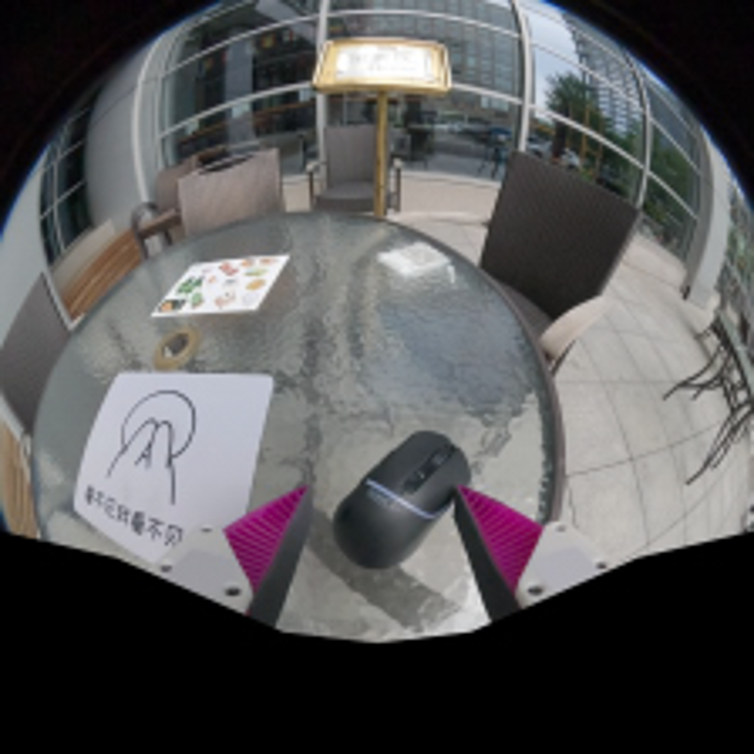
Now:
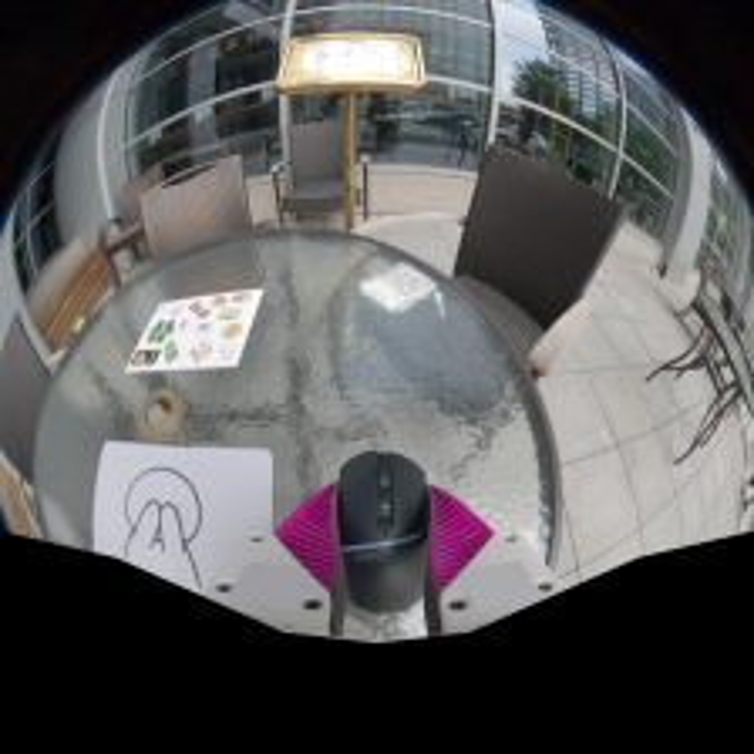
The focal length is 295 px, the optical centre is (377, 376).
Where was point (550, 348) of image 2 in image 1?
[561, 332]
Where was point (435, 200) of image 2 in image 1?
[466, 209]
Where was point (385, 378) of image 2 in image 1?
[391, 326]
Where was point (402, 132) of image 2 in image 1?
[437, 142]
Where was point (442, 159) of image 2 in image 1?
[476, 171]
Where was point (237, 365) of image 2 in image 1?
[257, 309]
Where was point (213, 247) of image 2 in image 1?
[246, 223]
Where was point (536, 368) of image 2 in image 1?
[548, 352]
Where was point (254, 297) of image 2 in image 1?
[279, 261]
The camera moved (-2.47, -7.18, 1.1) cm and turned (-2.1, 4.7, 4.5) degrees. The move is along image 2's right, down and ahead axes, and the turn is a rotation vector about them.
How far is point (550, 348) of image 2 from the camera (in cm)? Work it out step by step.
In image 1: (561, 332)
Lens distortion: too large to triangulate
Estimated depth ~ 48.3 cm
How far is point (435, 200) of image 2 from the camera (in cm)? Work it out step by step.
In image 1: (466, 209)
Lens distortion: too large to triangulate
Estimated depth ~ 236.0 cm
